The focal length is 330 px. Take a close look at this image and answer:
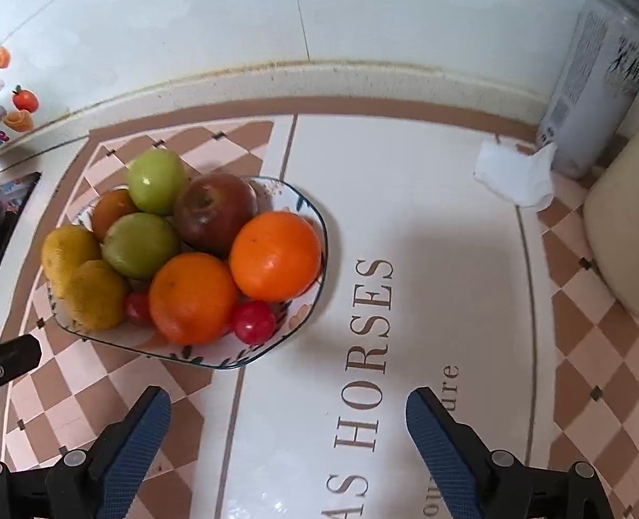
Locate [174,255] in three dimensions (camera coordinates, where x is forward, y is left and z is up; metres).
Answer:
(0.228, 0.109, 0.005)

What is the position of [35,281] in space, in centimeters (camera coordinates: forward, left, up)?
(27.8, 33.7, -1.3)

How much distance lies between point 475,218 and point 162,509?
0.352 m

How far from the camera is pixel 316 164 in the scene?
300 mm

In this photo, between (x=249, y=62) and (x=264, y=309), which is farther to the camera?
(x=249, y=62)

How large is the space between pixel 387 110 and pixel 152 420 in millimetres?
353

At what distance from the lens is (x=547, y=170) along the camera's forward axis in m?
0.235

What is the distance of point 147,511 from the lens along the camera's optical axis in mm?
170

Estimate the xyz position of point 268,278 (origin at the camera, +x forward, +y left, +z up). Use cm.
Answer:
(19.4, 3.1, -1.2)

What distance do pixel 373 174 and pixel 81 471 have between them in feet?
0.960

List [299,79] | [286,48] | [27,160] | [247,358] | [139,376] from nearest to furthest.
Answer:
[247,358] < [139,376] < [286,48] < [299,79] < [27,160]

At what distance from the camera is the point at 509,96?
0.294 m

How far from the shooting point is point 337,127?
1.058 feet

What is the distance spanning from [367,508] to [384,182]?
26.2 cm

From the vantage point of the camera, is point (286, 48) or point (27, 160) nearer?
point (286, 48)

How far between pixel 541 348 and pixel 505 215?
0.398 ft

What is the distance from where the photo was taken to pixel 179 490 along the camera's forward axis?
179 mm

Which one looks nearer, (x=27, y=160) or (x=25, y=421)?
(x=25, y=421)

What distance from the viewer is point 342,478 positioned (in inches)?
7.13

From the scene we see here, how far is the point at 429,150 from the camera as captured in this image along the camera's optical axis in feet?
0.985

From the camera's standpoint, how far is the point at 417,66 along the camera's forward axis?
302mm

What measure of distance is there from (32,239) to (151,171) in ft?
0.850

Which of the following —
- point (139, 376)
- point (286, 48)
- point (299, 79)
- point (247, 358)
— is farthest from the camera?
point (299, 79)
